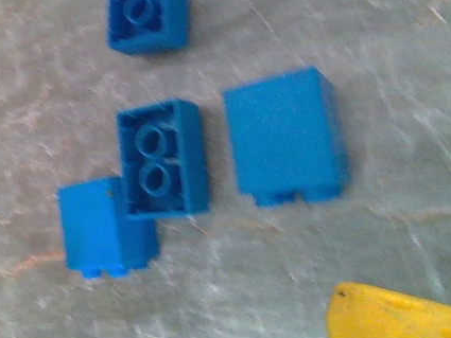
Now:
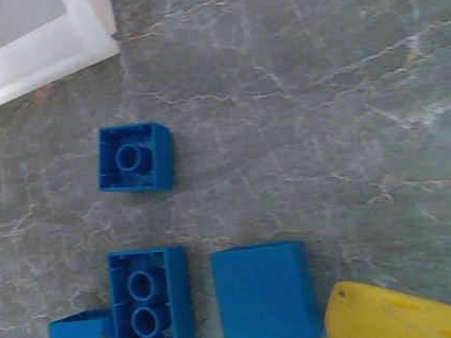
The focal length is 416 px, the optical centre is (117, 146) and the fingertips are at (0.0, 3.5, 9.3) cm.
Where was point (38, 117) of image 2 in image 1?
out of view
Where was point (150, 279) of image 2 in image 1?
[160, 135]
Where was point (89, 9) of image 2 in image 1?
out of view
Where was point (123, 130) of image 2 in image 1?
out of view
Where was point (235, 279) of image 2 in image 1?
[250, 118]
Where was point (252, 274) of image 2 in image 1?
[269, 111]
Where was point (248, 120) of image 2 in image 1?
out of view
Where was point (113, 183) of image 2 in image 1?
[122, 39]
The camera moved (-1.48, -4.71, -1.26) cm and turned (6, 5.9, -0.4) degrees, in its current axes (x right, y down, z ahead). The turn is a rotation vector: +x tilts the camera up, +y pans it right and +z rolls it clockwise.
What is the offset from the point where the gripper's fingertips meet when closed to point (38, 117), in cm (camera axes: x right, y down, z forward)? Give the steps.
In image 1: out of view, so can't triangulate
Depth by eye: about 26.5 cm
Right of the camera = (x - centre x) * depth / focal length = (38 - 117) * 26.5 / 416 = -5.0 cm
Down from the camera = (y - centre y) * depth / focal length = (117 - 146) * 26.5 / 416 = -1.8 cm
Offset = (right, down, depth) - fingertips = (-5.0, -1.8, 26.5) - (0.0, 3.5, 9.3) = (-5.0, -5.3, 17.2) cm
Between the fingers? no
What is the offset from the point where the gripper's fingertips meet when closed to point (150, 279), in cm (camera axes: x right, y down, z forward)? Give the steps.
In image 1: (160, 135)
Lens distortion: small
Corrected for the turn = (160, 135) rotated by (-6, -5.9, 0.4) degrees = (117, 179)
Parallax in y = 179 - 279 = -100 px
Pixels from centre = 179 - 146 = 33 px
Depth = (focal length * move down - pixels from centre * move ahead) / parallax = (416 * (-4.71) - 33 * (-1.26)) / (-100) = (-1959.36 - (-41.58)) / (-100) = -1917.78 / (-100) = 19.2 cm
Right of the camera = (x - centre x) * depth / focal length = (150 - 117) * 19.2 / 416 = 1.5 cm
Down from the camera = (y - centre y) * depth / focal length = (279 - 146) * 19.2 / 416 = 6.1 cm
Offset = (right, down, depth) - fingertips = (1.5, 6.1, 19.2) - (0.0, 3.5, 9.3) = (1.5, 2.6, 9.9) cm
Between the fingers? no
